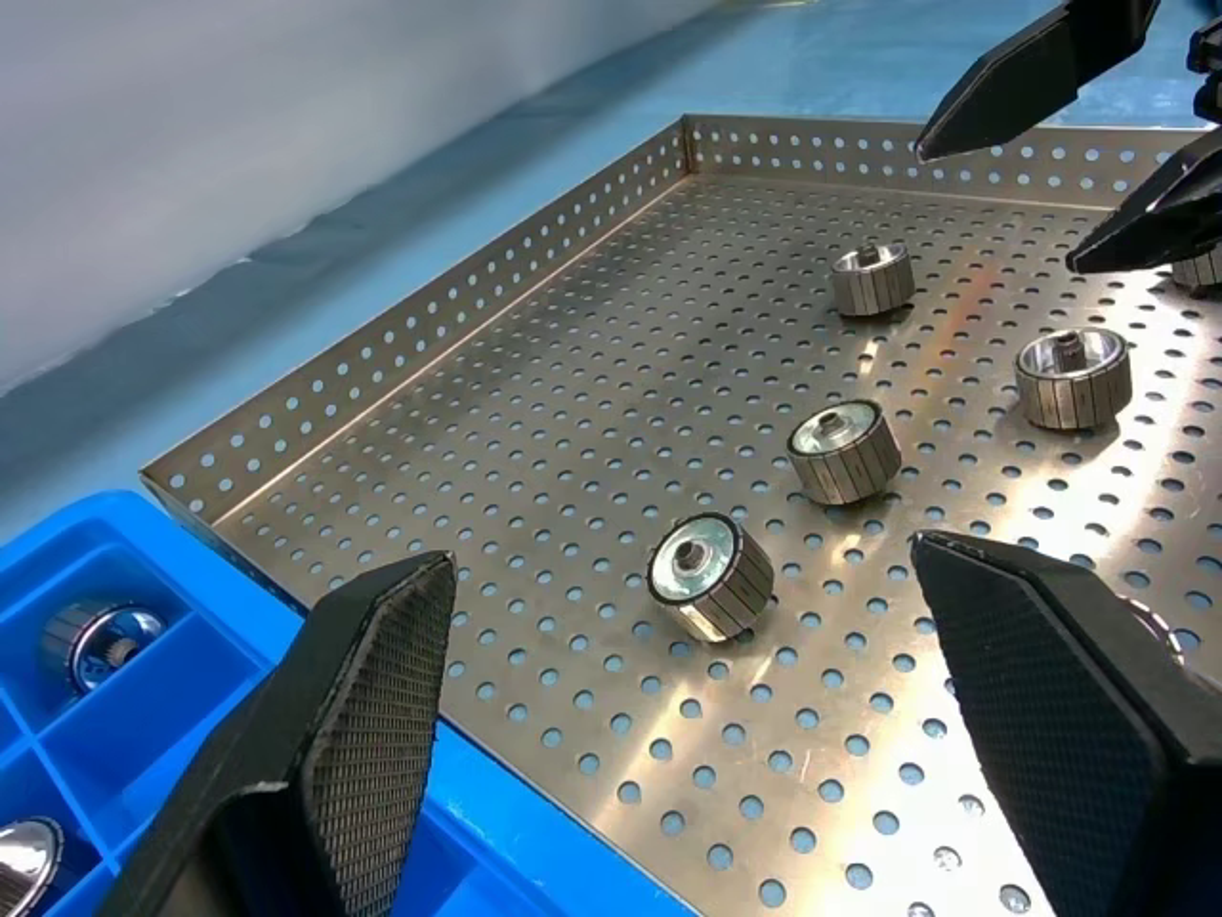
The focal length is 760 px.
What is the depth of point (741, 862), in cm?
18.2
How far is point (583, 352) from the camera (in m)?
0.371
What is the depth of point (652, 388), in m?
0.337
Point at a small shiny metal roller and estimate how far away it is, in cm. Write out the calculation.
Pixel: (842, 449)
Opposite edges: (799, 476), (891, 430)
Size in pixels = √((891 - 799)² + (476 - 430)²) = 103 px
Actual size ≈ 3.5 cm
Distance = focal length · actual size / size in pixels = 760 · 3.5 / 103 = 25.8 cm
